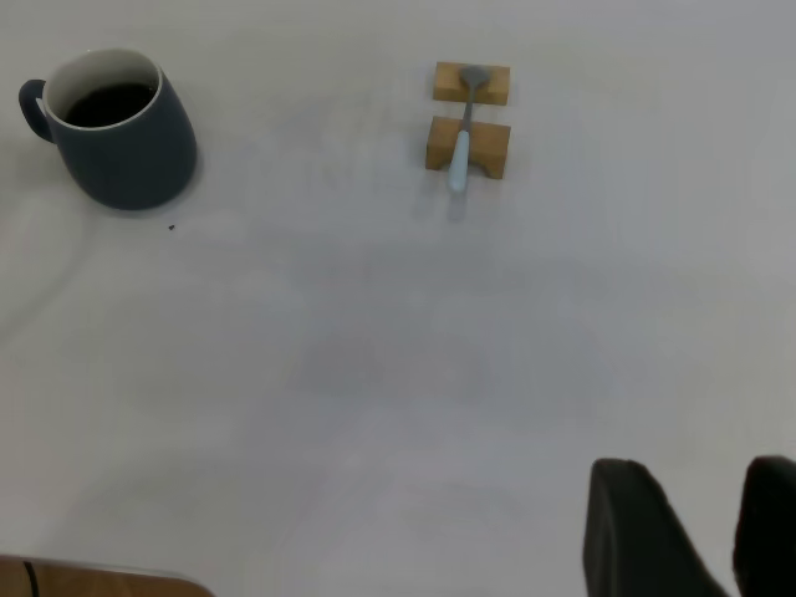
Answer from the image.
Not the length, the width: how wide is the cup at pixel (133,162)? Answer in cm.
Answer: Around 8.8 cm, I'd say.
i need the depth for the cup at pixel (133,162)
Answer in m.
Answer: That's 0.526 m.
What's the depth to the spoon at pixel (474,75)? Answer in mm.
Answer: It's about 626 mm away.
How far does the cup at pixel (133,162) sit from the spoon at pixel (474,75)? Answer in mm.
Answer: Best guess: 281 mm.
